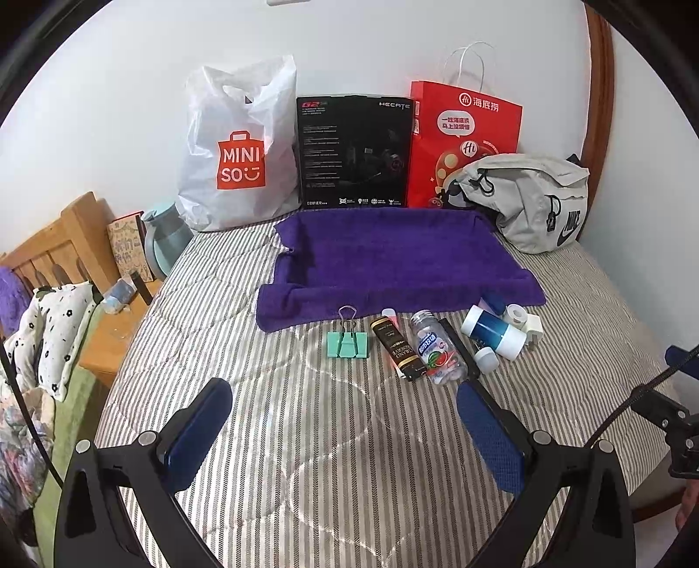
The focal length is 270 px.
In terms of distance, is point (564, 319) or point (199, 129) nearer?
point (564, 319)

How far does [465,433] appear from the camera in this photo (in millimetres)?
210

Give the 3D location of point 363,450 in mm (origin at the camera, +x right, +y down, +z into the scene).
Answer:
(15, 127, 206)

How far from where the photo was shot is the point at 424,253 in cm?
40.6

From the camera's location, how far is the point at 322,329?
30.7 centimetres

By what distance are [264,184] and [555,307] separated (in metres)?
0.522

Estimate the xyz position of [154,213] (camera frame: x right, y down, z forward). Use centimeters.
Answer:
(-40.1, -18.8, 43.6)

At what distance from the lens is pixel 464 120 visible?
369mm

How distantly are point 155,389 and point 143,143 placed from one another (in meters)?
0.618

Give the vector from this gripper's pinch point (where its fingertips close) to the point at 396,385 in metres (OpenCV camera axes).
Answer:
(0.051, 0.047, 0.123)

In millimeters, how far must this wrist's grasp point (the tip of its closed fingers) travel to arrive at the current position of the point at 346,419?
120

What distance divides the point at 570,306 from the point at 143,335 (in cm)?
64.9

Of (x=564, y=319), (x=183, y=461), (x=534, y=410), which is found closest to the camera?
(x=183, y=461)

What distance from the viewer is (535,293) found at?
0.318m

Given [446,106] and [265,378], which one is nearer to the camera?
[265,378]

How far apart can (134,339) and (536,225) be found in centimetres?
67.0

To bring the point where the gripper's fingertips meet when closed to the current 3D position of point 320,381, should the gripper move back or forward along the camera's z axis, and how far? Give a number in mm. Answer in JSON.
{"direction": "forward", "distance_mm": 127}

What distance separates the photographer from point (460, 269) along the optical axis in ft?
1.240

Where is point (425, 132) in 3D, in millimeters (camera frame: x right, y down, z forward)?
(144, -308, 399)

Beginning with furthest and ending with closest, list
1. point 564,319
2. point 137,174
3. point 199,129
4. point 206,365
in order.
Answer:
point 137,174 > point 199,129 > point 564,319 > point 206,365

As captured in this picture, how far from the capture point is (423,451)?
20.2cm

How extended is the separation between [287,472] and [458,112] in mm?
571

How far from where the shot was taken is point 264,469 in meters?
0.192

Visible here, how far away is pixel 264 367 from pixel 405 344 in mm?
149

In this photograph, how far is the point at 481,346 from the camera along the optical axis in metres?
0.271

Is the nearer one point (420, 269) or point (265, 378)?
point (265, 378)

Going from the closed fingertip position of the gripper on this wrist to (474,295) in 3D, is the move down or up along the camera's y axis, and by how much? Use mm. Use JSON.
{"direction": "up", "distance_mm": 44}
